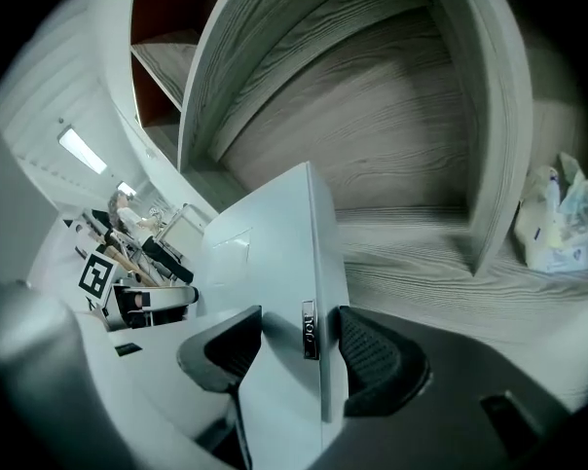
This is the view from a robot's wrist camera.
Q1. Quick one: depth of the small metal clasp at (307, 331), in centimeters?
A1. ~8.1 cm.

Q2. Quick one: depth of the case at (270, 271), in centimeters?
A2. ~10.9 cm.

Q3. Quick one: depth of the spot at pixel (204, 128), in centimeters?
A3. ~25.9 cm.

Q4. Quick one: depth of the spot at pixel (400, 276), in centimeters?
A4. ~17.2 cm.

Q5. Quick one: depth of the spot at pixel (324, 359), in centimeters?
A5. ~6.9 cm.

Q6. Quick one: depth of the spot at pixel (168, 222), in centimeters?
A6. ~115.1 cm.

